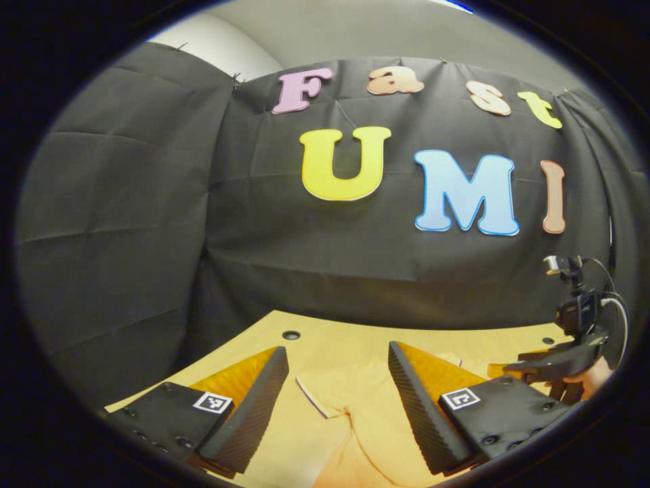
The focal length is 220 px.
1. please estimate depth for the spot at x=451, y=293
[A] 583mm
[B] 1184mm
A
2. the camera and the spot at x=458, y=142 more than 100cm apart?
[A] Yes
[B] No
B
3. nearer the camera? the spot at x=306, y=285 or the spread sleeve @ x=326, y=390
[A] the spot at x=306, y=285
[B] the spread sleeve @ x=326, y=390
B
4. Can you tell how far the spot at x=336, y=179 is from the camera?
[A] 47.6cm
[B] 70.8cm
B
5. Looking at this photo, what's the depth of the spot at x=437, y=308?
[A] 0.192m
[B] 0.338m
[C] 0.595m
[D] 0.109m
C
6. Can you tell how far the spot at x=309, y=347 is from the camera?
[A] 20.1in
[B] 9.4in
A
